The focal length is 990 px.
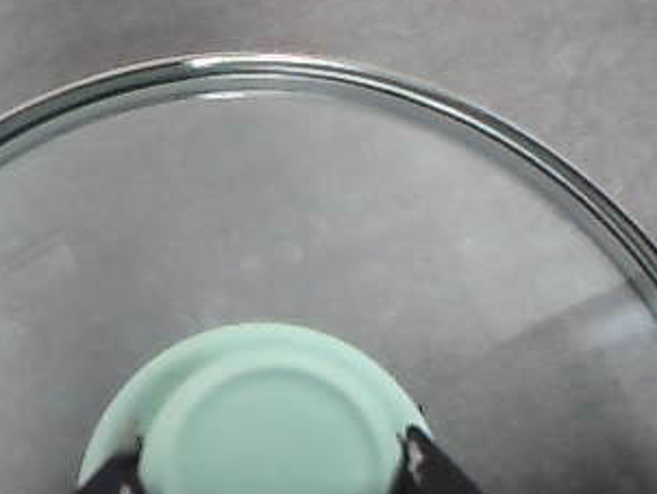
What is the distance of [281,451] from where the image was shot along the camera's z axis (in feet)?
0.35

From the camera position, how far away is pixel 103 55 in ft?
1.43

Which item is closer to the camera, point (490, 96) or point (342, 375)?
point (342, 375)

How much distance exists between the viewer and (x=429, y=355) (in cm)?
37.6

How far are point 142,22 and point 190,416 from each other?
36.2cm

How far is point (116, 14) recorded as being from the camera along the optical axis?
44.4 cm

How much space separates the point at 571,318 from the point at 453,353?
0.680 feet

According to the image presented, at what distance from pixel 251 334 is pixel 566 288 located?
7.6 centimetres

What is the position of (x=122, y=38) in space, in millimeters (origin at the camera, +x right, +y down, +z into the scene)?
(-92, -94, 439)

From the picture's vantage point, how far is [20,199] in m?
0.17

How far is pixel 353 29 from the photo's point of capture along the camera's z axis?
0.45 m

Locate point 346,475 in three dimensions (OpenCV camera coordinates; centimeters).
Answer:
(0.2, 2.5, 10.7)

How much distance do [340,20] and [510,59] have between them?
78 mm

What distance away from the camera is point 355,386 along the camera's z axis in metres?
0.11

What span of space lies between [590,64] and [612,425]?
165mm

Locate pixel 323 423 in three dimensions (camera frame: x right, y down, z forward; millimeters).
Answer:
(-1, 20, 110)

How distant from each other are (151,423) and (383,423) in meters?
0.03

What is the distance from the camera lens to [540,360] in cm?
38.3

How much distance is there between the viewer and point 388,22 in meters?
0.45
